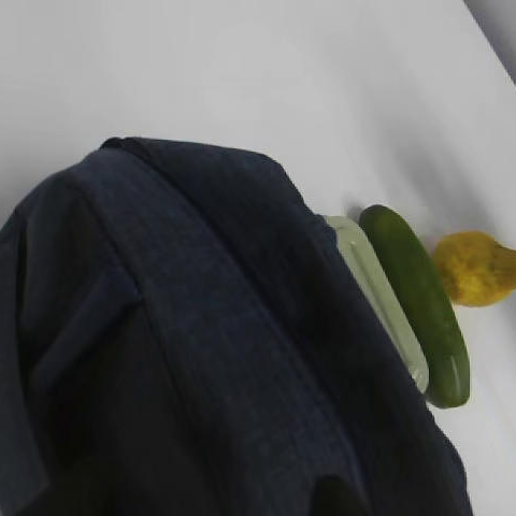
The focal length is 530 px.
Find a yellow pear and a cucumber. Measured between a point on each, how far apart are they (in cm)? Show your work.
Yellow pear: at (479, 271), depth: about 40.4 cm
Cucumber: at (413, 276), depth: about 39.2 cm
Offset in the image plane: about 5.5 cm
Depth offset = 40.4 - 39.2 = 1.2 cm
Total distance = sqrt(offset in the image plane^2 + depth offset^2) = sqrt(5.5^2 + 1.2^2) = 5.6 cm
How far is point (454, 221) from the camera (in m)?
0.53
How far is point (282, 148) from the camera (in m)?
0.46
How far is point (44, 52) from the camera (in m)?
0.38
